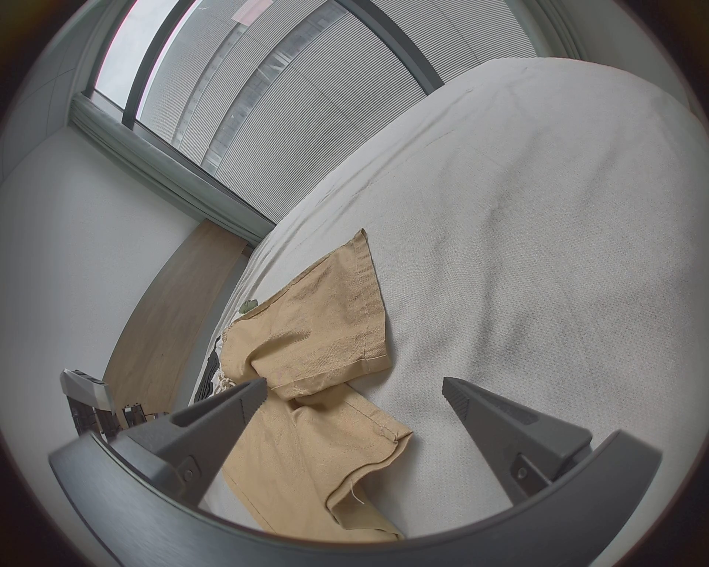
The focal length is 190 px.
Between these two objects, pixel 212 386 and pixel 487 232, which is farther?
pixel 212 386

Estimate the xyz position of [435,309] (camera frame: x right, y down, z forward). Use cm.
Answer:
(7.0, 2.2, 15.5)

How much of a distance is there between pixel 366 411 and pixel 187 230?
65.48 inches

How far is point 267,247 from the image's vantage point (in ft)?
3.283

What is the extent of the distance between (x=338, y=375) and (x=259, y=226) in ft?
4.606

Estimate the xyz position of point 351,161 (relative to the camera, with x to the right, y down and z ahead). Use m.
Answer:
(-0.010, -0.526, 0.740)

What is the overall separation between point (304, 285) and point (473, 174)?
31.5 cm

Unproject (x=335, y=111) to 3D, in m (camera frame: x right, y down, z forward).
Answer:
(-0.107, -0.985, 0.861)

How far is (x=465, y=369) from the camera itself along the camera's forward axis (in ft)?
0.372

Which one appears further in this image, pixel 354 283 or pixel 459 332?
pixel 354 283

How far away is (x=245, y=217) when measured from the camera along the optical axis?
120.9 centimetres

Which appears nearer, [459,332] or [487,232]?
[459,332]

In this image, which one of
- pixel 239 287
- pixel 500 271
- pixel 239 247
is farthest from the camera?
pixel 239 247

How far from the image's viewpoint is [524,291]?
0.353 feet

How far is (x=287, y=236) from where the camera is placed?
2.514 feet

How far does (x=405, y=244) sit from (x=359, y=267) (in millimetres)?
72

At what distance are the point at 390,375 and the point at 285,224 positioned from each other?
3.330 feet

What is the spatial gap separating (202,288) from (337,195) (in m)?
1.033

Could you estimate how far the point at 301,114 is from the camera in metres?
0.865

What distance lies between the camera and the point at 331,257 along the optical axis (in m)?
0.345

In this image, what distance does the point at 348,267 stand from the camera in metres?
0.288

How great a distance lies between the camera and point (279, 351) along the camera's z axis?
245mm

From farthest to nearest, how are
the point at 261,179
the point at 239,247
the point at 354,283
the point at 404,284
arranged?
the point at 239,247 → the point at 261,179 → the point at 354,283 → the point at 404,284
